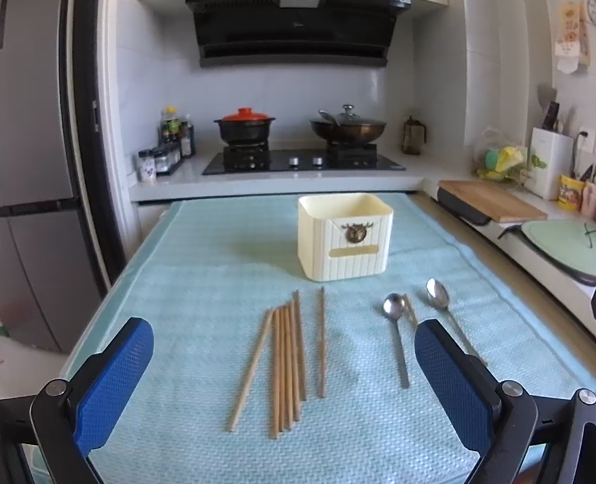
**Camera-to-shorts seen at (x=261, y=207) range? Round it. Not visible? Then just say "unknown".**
unknown

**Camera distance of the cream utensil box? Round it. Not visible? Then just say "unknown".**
roughly 21 in

